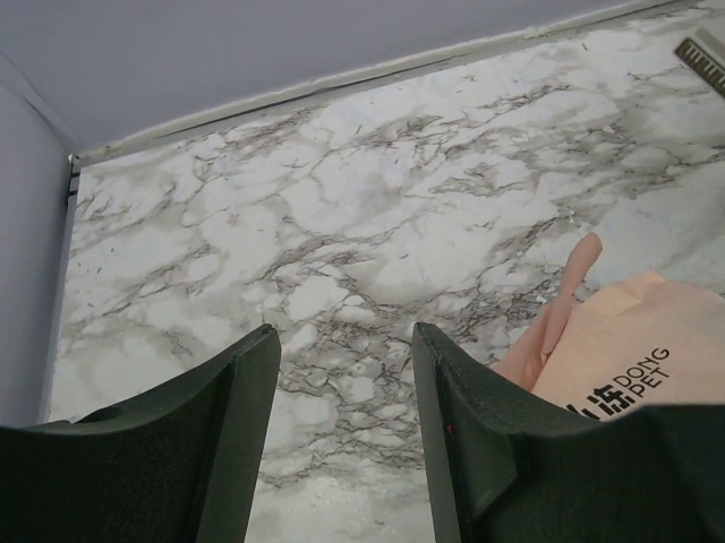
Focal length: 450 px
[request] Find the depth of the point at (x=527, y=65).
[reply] Roughly 502 mm.
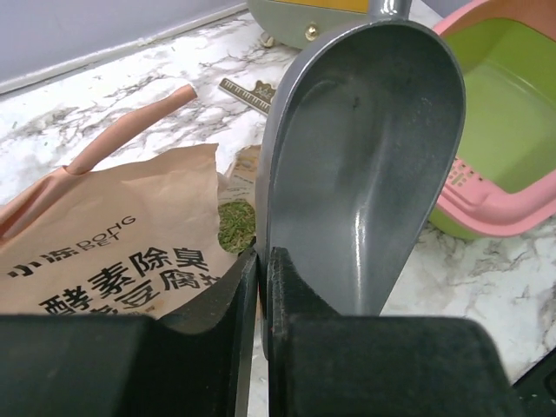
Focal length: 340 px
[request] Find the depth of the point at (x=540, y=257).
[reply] Roughly 439 mm.
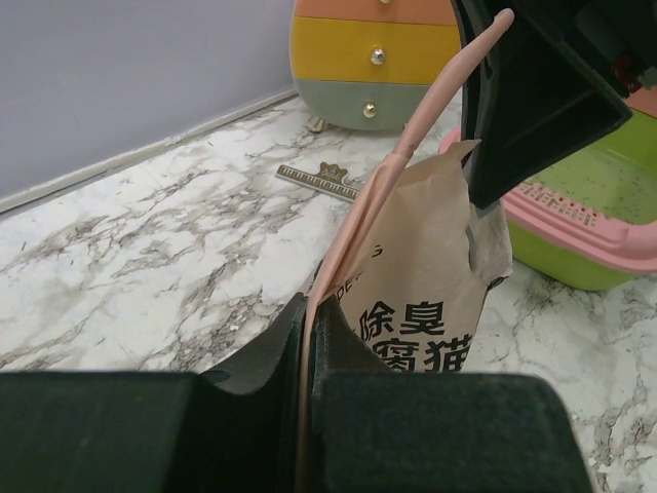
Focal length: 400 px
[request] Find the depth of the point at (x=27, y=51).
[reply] Roughly 438 mm.
